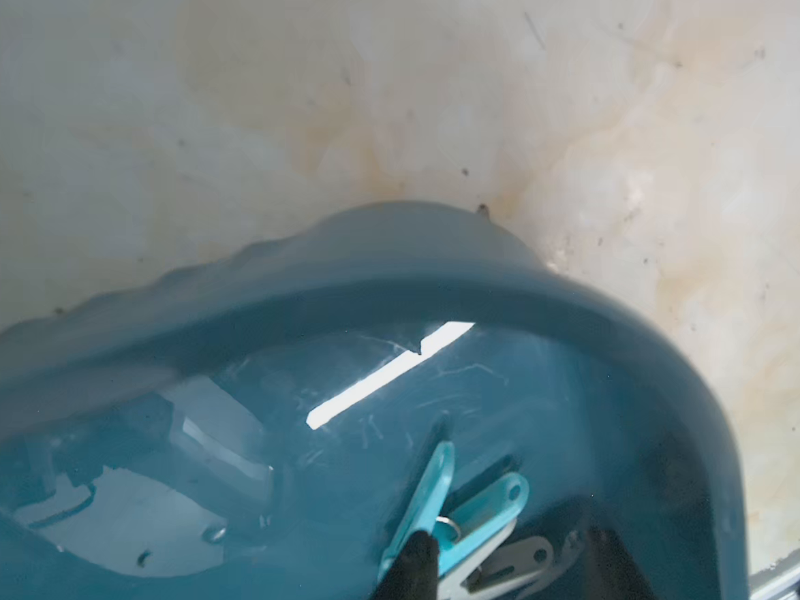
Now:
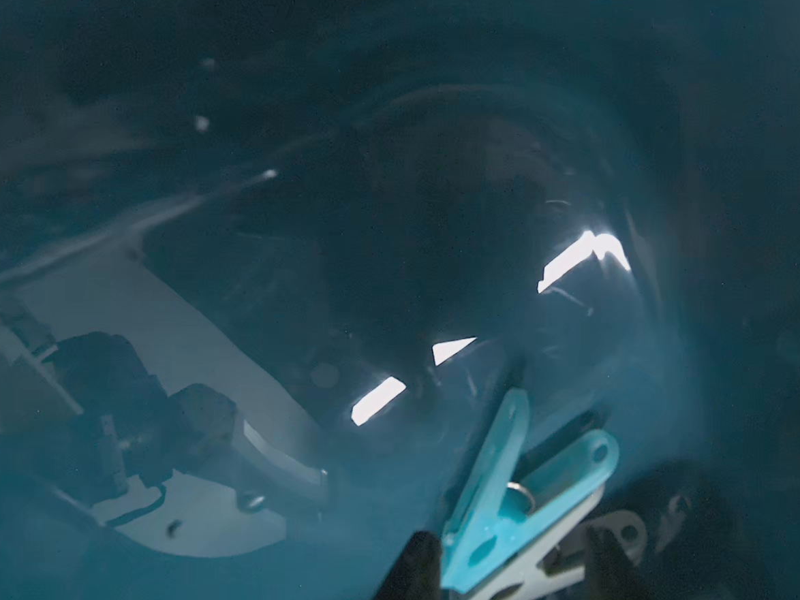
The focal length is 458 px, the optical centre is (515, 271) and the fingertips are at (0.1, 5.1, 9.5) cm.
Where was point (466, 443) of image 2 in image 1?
[404, 483]
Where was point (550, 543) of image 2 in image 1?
[472, 565]
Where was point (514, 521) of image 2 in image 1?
[444, 547]
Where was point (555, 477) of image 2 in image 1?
[477, 511]
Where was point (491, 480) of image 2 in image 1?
[423, 514]
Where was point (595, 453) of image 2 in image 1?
[510, 492]
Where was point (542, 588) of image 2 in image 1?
out of view
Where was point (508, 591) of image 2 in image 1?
out of view
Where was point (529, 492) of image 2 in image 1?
[455, 523]
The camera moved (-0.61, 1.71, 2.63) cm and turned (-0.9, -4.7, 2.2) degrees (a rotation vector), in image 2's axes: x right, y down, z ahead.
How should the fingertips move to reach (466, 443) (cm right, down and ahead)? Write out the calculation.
In image 1: (404, 483)
Lens distortion: small, but non-square pixels can throw off triangulation
Depth ≈ 11.4 cm
Right of the camera ≈ -1.2 cm
Down from the camera ≈ 4.0 cm
From the fingertips = (right, down, depth) - fingertips = (-1.2, 4.0, 11.4) - (0.1, 5.1, 9.5) = (-1.3, -1.1, 1.9) cm
Between the fingers? no
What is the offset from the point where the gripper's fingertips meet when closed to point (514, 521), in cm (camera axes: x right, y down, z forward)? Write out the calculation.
In image 1: (444, 547)
Lens distortion: small
With the camera's turn undone = (444, 547) rotated by (0.9, 4.7, -2.2) degrees = (493, 537)
Shift in x = 493 - 514 = -21 px
Pixels from centre = 493 - 515 = -22 px
Depth = (focal length * move right - pixels from centre * move ahead) / shift = (458 * (-0.61) - (-22) * 2.63) / (-21) = (-279.38 - (-57.86)) / (-21) = -221.52 / (-21) = 10.5 cm
Right of the camera ≈ 0.0 cm
Down from the camera ≈ 5.3 cm
From the fingertips = (right, down, depth) - fingertips = (0.0, 5.3, 10.5) - (0.1, 5.1, 9.5) = (-0.1, 0.2, 1.0) cm
Between the fingers? maybe
